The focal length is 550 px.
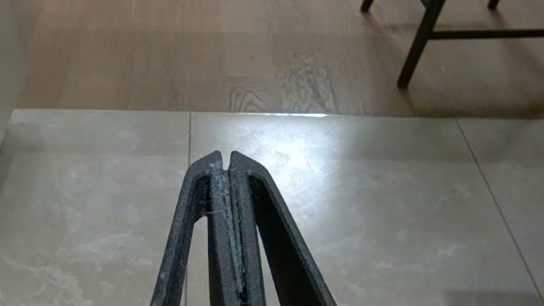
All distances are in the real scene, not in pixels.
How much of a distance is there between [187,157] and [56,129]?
1.064ft

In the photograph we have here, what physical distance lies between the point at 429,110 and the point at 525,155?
0.238 meters

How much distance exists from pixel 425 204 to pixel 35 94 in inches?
37.90

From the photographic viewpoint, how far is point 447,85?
153.7 centimetres

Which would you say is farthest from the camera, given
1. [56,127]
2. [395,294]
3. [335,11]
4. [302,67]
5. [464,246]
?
[335,11]

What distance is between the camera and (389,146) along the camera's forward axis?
1.315m

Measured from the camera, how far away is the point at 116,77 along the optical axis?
1447 mm

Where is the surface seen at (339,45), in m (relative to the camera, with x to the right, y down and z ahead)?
(0.183, -0.303, 1.665)

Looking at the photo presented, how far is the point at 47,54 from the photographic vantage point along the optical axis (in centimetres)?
149.4

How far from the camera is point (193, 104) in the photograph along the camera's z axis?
139.3cm

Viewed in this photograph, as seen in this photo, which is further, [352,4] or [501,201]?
[352,4]

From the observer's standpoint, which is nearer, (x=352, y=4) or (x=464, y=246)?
(x=464, y=246)

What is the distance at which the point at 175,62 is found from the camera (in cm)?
153.2

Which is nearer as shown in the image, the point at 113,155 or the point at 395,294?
the point at 395,294

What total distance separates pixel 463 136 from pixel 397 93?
0.705 ft

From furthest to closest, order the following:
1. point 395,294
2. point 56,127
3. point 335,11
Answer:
point 335,11, point 56,127, point 395,294

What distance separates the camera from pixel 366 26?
5.774 feet

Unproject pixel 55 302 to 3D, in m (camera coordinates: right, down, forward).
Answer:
(-0.376, 0.258, 0.893)

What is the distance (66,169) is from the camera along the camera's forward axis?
1.141 meters

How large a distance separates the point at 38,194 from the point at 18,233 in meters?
0.113

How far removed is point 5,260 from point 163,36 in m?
0.890

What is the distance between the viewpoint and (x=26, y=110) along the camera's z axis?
1.275m

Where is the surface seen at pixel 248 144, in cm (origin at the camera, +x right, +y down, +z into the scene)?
(-5.8, -1.8, 125.8)
